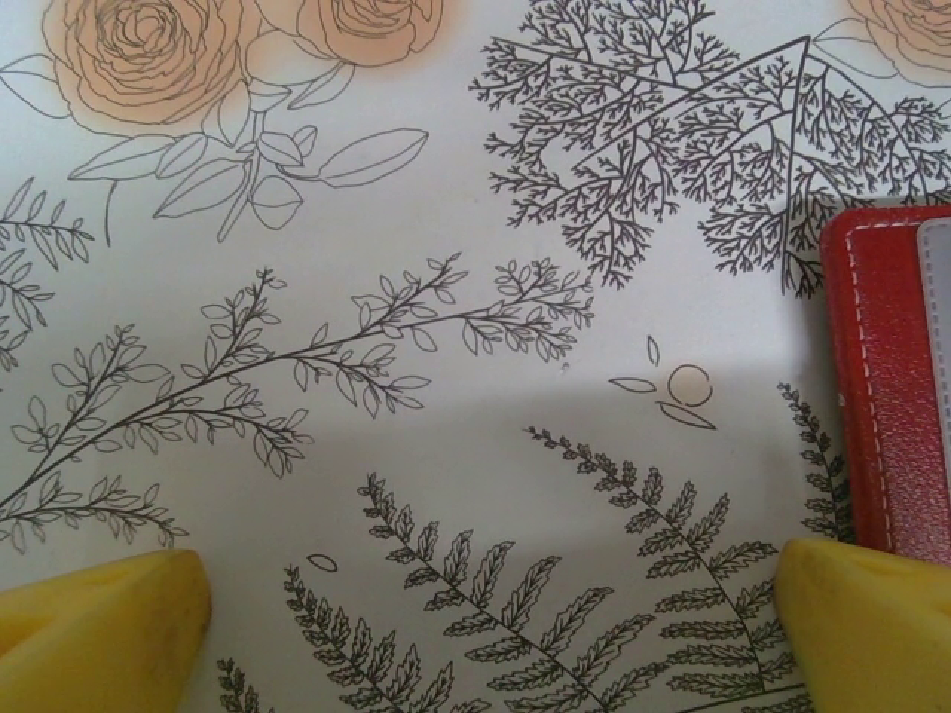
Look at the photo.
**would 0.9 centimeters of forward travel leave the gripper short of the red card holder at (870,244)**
Yes

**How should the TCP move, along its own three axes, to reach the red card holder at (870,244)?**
6.0 centimeters to the right, 4.8 centimeters up, 2.1 centimeters forward

